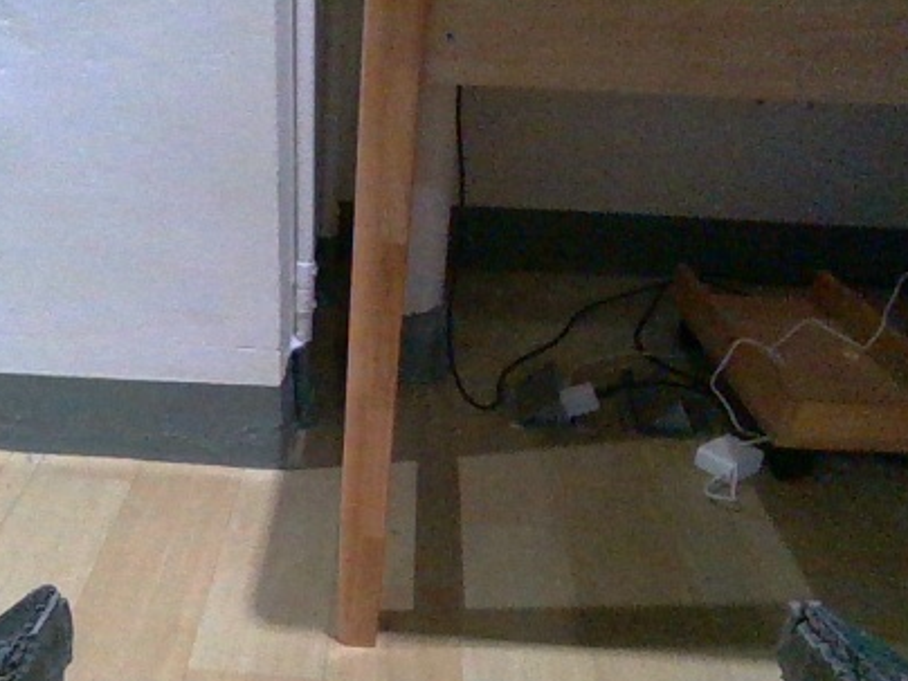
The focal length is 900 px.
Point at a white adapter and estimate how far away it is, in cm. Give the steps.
Pixel: (722, 459)
Edges: (699, 447), (756, 473)
Size in pixels = √((756 − 699)² + (473 − 447)²) = 63 px
Actual size ≈ 7.0 cm
Depth = focal length × actual size / size in pixels = 900 × 7.0 / 63 = 100.0 cm
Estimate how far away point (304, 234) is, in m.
0.980
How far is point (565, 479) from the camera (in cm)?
104.6
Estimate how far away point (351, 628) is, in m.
0.797
